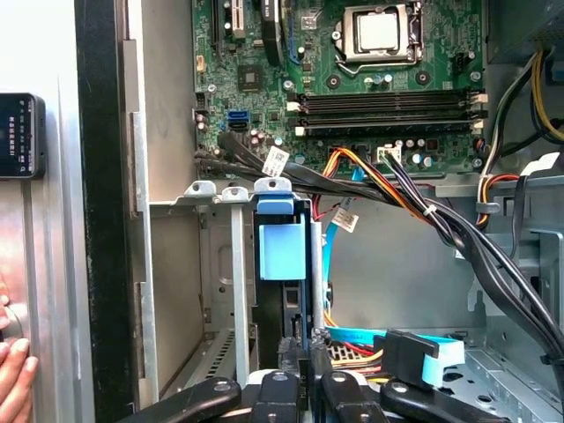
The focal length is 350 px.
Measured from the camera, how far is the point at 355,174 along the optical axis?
0.858 feet

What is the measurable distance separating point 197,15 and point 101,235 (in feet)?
0.78

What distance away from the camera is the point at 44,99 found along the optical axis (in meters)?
0.33

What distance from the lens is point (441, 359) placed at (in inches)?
4.43

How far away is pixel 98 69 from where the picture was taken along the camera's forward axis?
0.483 feet

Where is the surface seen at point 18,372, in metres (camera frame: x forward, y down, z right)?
(0.328, 0.149, -0.252)

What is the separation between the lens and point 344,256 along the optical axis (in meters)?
0.32

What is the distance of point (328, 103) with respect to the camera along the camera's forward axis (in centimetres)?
29.0

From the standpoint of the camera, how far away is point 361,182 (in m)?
0.25

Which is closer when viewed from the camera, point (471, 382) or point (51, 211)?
point (471, 382)

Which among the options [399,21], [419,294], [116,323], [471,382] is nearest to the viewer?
[116,323]

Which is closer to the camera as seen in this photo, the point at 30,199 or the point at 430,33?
the point at 430,33

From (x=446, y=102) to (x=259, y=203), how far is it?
209 millimetres

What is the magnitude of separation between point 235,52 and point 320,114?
9.2 centimetres

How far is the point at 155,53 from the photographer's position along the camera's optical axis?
9.00 inches

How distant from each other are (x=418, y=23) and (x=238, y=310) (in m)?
0.28

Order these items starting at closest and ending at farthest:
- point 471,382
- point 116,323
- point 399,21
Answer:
point 116,323, point 471,382, point 399,21

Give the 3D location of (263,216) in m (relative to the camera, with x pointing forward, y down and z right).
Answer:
(0.161, 0.000, -0.008)

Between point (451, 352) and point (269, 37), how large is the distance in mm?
215

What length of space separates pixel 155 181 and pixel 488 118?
27.5 centimetres

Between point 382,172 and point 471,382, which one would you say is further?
point 382,172

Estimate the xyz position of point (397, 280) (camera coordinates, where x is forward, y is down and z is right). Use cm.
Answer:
(31.9, 6.0, 10.5)

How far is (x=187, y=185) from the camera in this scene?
279mm
